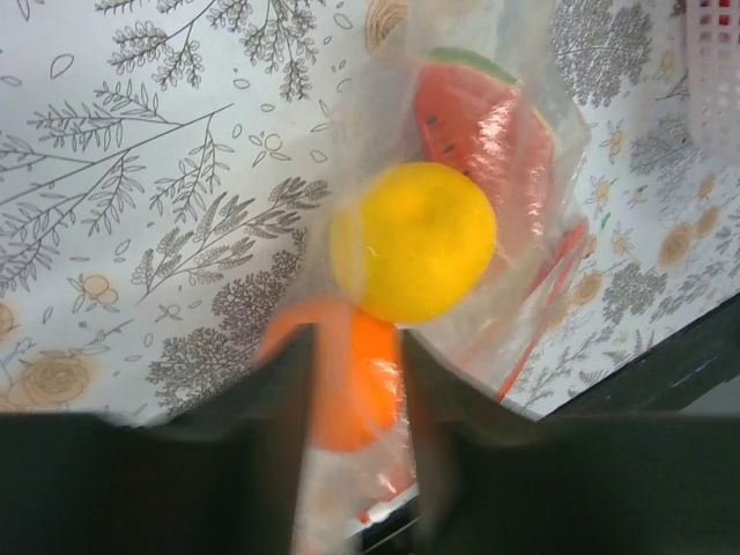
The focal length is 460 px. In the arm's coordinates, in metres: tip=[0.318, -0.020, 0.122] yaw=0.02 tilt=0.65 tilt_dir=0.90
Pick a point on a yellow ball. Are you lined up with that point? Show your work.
Yellow ball: at (414, 249)
Spot straight below the gripper: (271, 245)
Offset right in the image: about 0.041 m
Offset up in the image: about 0.014 m
Image right, in the arm's axes = (cos(yaw), sin(yaw)) = (cos(0.02), sin(0.02)) = (1.000, 0.020)
Image up, in the arm's axes = (-sin(yaw), cos(yaw)) = (-0.020, 1.000)
Move = offset right * image right + offset up * image up = 0.041 * (1.000, 0.020) + 0.014 * (-0.020, 1.000) = (0.041, 0.015) m
Goal = tip + move = (0.318, -0.020) + (0.041, 0.015) = (0.359, -0.005) m
Length of the move = sqrt(0.041^2 + 0.015^2) = 0.044 m
Lined up (within 0.02 m)? 0.044 >= 0.02, so no
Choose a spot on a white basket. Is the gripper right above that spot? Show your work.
White basket: at (718, 89)
Spot straight below the gripper: (271, 245)
Offset right in the image: about 0.299 m
Offset up in the image: about 0.078 m
Image right, in the arm's axes = (cos(yaw), sin(yaw)) = (cos(0.02), sin(0.02)) = (1.000, 0.020)
Image up, in the arm's axes = (-sin(yaw), cos(yaw)) = (-0.020, 1.000)
Move = offset right * image right + offset up * image up = 0.299 * (1.000, 0.020) + 0.078 * (-0.020, 1.000) = (0.297, 0.084) m
Goal = tip + move = (0.318, -0.020) + (0.297, 0.084) = (0.615, 0.064) m
Length of the move = sqrt(0.297^2 + 0.084^2) = 0.309 m
Lined up (within 0.02 m)? 0.309 >= 0.02, so no
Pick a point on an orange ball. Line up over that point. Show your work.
Orange ball: at (359, 335)
Spot straight below the gripper: (271, 245)
Offset right in the image: about 0.021 m
Offset up in the image: about -0.028 m
Image right, in the arm's axes = (cos(yaw), sin(yaw)) = (cos(0.02), sin(0.02)) = (1.000, 0.020)
Image up, in the arm's axes = (-sin(yaw), cos(yaw)) = (-0.020, 1.000)
Move = offset right * image right + offset up * image up = 0.021 * (1.000, 0.020) + (-0.028) * (-0.020, 1.000) = (0.022, -0.028) m
Goal = tip + move = (0.318, -0.020) + (0.022, -0.028) = (0.340, -0.048) m
Length of the move = sqrt(0.022^2 + (-0.028)^2) = 0.036 m
Already lined up (within 0.02 m)? 0.036 >= 0.02, so no
